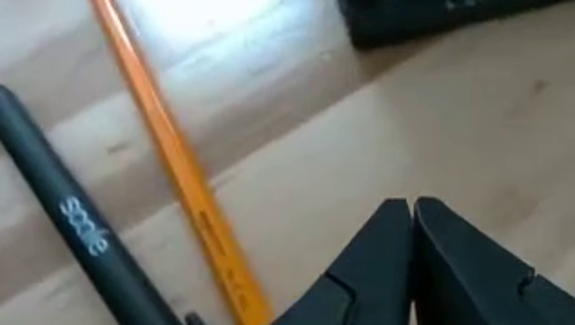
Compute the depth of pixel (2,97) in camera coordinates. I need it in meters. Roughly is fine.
0.18 meters
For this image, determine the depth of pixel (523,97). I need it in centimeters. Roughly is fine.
15 centimeters
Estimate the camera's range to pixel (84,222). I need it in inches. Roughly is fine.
6 inches
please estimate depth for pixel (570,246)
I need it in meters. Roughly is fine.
0.13 meters
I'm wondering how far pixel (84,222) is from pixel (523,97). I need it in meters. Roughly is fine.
0.12 meters
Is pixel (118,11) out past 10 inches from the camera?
no
